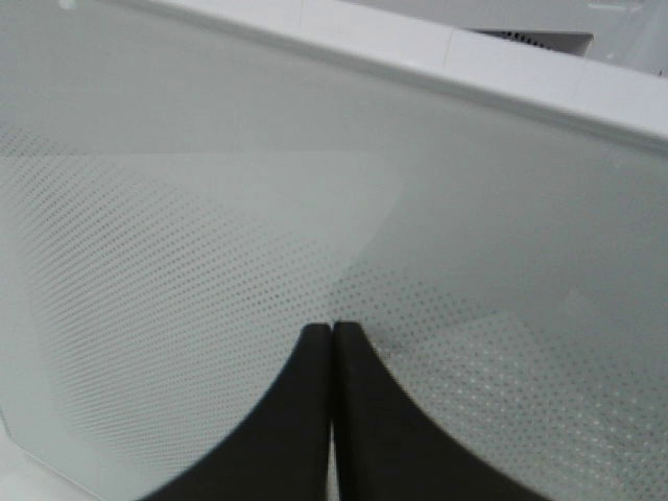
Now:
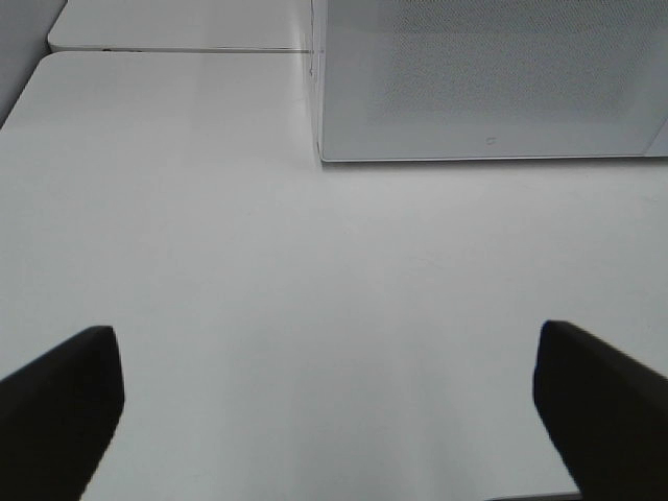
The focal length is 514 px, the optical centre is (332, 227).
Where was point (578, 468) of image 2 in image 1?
on the gripper
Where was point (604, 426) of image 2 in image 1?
on the gripper
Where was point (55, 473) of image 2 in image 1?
on the gripper
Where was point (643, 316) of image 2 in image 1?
out of view
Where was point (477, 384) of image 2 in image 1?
out of view
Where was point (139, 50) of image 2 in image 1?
out of view
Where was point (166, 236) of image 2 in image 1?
out of view
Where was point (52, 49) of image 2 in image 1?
out of view
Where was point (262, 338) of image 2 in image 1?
out of view
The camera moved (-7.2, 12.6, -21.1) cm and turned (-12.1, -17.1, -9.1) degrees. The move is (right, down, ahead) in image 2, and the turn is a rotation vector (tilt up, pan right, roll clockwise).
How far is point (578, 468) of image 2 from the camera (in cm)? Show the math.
In image 1: it moves with the camera, so can't triangulate
Depth ≈ 10.5 cm
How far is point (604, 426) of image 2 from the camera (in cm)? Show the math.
In image 1: it moves with the camera, so can't triangulate
Depth ≈ 9.6 cm
